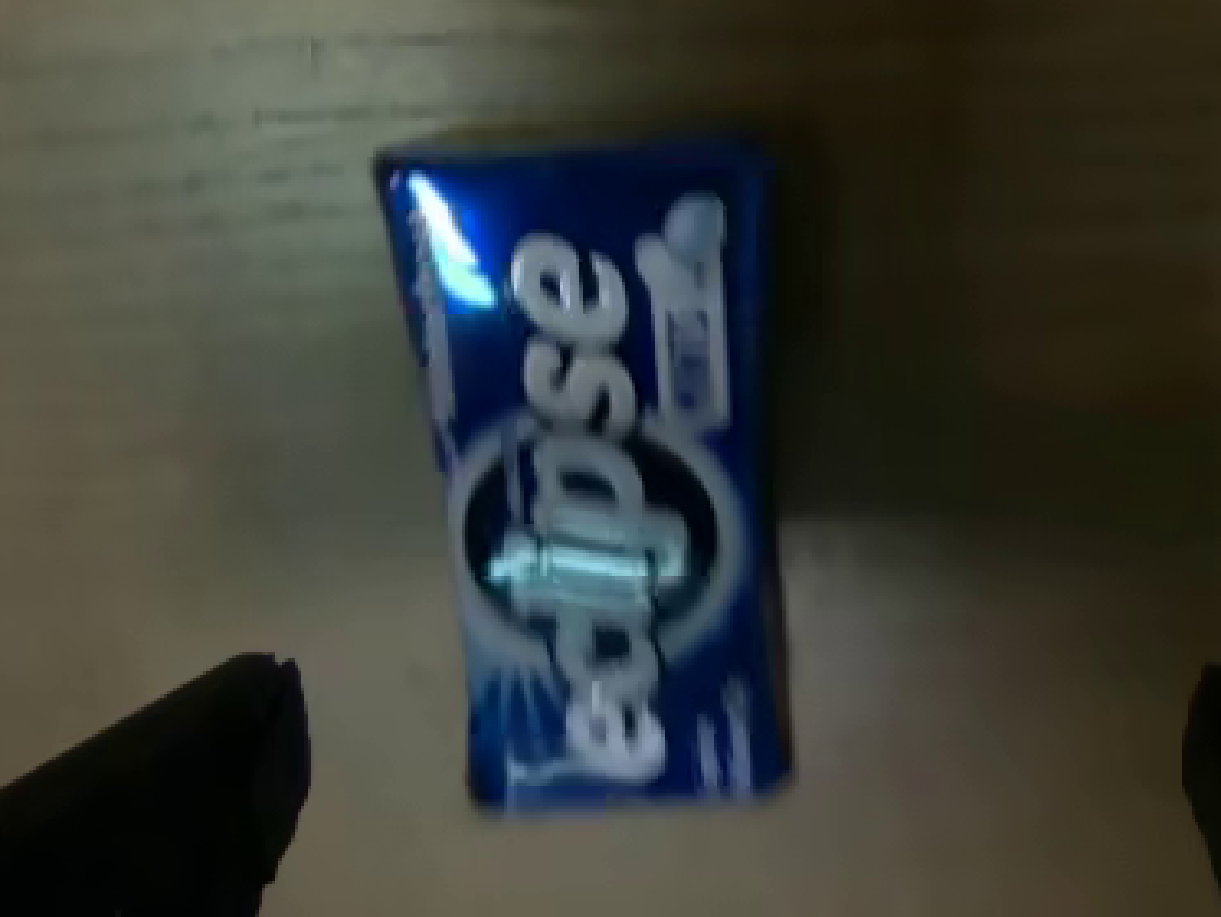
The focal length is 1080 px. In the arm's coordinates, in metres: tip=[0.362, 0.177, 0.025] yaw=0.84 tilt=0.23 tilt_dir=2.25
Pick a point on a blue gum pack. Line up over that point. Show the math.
Blue gum pack: pixel (594, 476)
Spot straight below the gripper: (756, 587)
Gap right in the picture ≈ -0.017 m
Gap up in the picture ≈ 0.013 m
Picture right, in the arm's axes = (cos(yaw), sin(yaw)) = (cos(0.84), sin(0.84)) = (0.667, 0.745)
Picture up, in the arm's axes = (-sin(yaw), cos(yaw)) = (-0.745, 0.667)
Move = gap right × picture right + gap up × picture up = -0.017 × (0.667, 0.745) + 0.013 × (-0.745, 0.667) = (-0.021, -0.004) m
Target = tip + move = (0.362, 0.177) + (-0.021, -0.004) = (0.341, 0.173) m
Distance to move = √((-0.021)² + (-0.004)²) = 0.021 m
Lined up to begin with (within 0.02 m)? 0.021 ≥ 0.02, so no
